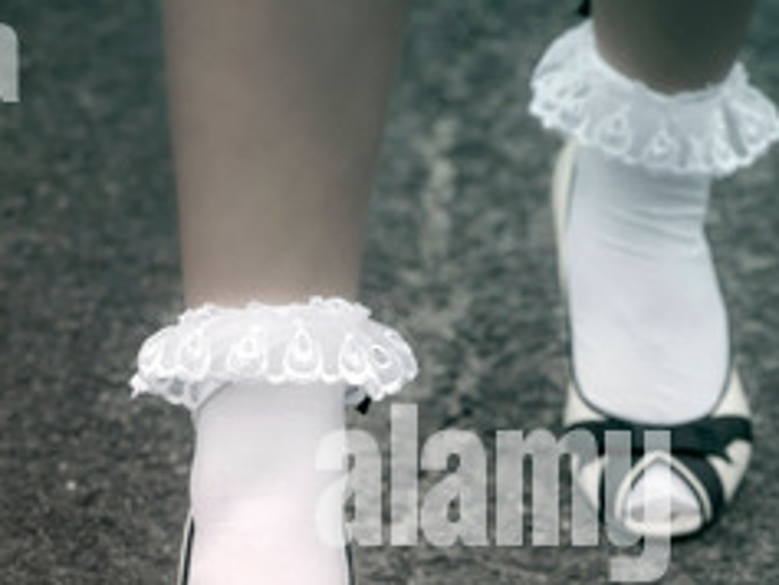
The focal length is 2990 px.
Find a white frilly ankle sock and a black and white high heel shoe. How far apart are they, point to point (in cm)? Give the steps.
White frilly ankle sock: pixel (274, 530), depth ≈ 109.0 cm
Black and white high heel shoe: pixel (636, 455), depth ≈ 128.1 cm
Offset in the image plane ≈ 14.5 cm
Depth offset = 128.1 - 109.0 = 19.1 cm
Distance = √(offset in the image plane² + depth offset²) = √(14.5² + 19.1²) = 24.0 cm
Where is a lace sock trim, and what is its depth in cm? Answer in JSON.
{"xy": [274, 350], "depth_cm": 106.6}
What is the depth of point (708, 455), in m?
1.281
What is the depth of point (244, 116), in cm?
106.0
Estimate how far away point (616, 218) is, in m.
1.303
